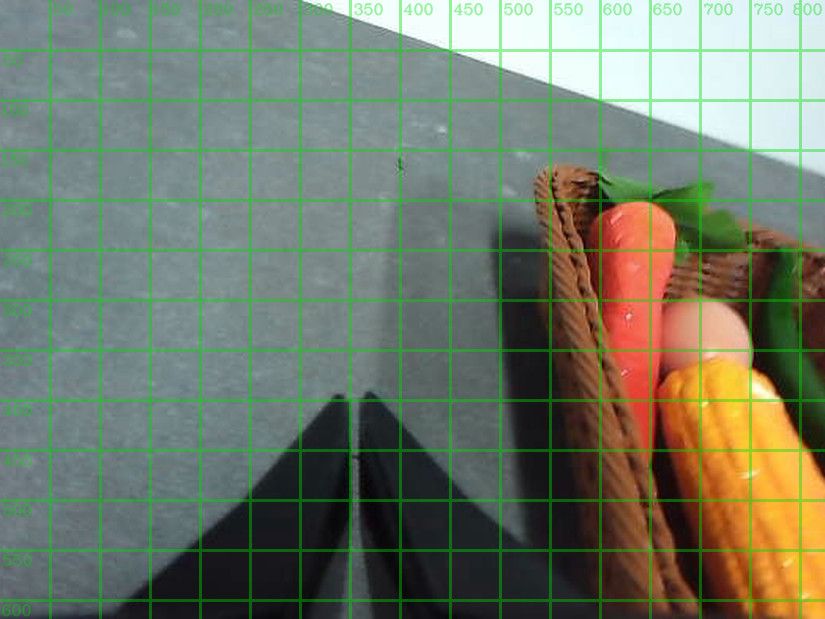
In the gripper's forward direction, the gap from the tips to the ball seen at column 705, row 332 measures 18.3 cm.
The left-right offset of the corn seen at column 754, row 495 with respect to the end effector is 13.1 cm right.
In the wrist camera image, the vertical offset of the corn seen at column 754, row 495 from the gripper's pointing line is 9.2 cm down.
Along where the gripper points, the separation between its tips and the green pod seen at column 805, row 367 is 20.2 cm.
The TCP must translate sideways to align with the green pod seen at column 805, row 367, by 21.8 cm right.
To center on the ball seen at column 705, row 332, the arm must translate right.
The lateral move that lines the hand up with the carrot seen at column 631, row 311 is 12.1 cm right.
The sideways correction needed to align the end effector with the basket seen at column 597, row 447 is 7.5 cm right.
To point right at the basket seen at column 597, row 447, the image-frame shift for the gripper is down.
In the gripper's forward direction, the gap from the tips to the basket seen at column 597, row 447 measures 8.4 cm.
